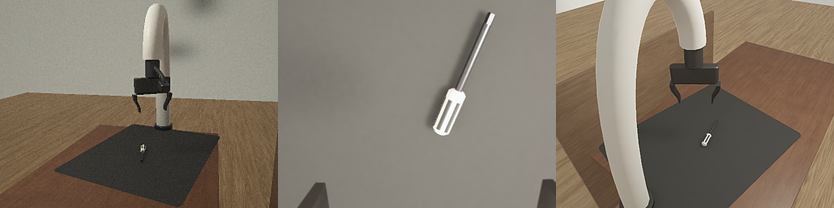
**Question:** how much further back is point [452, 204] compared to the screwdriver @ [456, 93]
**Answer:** 68 millimetres

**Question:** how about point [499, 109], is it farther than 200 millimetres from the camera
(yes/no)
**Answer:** Yes

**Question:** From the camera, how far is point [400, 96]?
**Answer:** 265 millimetres

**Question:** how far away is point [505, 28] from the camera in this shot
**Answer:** 247 millimetres

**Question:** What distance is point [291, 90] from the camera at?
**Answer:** 257 millimetres

